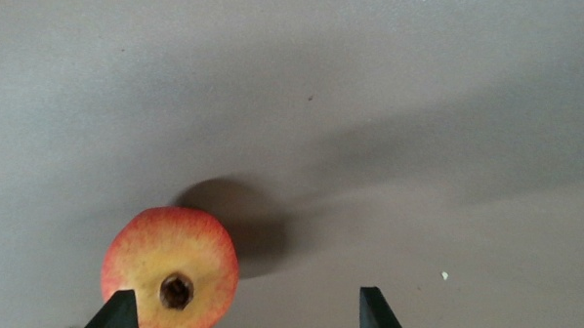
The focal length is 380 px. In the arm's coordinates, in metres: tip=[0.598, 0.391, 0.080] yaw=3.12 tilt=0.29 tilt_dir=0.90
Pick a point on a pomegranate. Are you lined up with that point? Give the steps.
Pomegranate: at (171, 273)
Going straight down, the gripper lands at: (279, 206)
Error right in the image ≈ -0.050 m
Error up in the image ≈ -0.014 m
Image right, in the arm's axes = (cos(yaw), sin(yaw)) = (cos(3.12), sin(3.12)) = (-1.000, 0.022)
Image up, in the arm's axes = (-sin(yaw), cos(yaw)) = (-0.022, -1.000)
Move = error right × image right + error up × image up = -0.050 × (-1.000, 0.022) + (-0.014) × (-0.022, -1.000) = (0.050, 0.013) m
New position = tip + move = (0.598, 0.391) + (0.050, 0.013) = (0.648, 0.404) m
Length of the move = √(0.050² + 0.013²) = 0.052 m
Lined up (within 0.02 m)? 0.052 ≥ 0.02, so no
